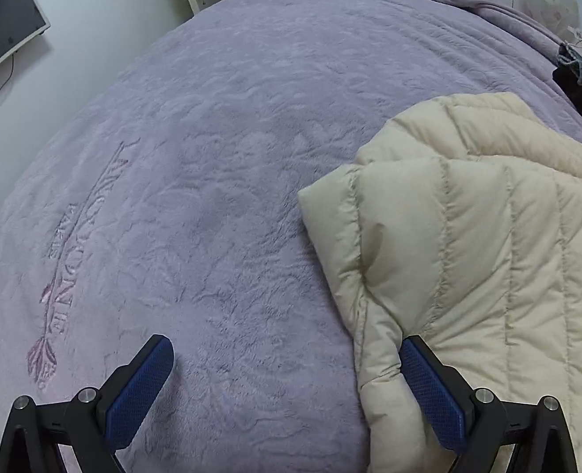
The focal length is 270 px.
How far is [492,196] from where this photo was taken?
100 mm

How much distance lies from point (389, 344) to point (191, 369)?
0.294 feet

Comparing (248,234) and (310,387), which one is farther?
(248,234)

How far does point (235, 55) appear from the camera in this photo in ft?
1.065

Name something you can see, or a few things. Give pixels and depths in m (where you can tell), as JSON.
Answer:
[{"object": "purple bed cover", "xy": [217, 177], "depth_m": 0.175}, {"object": "jacket", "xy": [481, 266]}]

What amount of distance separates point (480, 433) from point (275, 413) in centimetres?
8.1

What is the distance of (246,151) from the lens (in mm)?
185

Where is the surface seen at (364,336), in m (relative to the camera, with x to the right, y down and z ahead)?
(0.030, 0.040, 0.103)

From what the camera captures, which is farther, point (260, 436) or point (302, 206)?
point (302, 206)

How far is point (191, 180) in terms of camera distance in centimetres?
17.8

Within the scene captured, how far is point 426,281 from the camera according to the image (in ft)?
0.328

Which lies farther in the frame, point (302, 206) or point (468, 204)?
point (302, 206)

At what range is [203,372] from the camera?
0.110 m

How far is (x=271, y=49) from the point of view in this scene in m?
0.320

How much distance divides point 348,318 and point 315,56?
0.313m

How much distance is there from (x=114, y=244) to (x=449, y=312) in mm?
200

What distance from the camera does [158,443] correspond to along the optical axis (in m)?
0.091

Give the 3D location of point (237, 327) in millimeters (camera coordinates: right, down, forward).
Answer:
(-25, 42, 120)
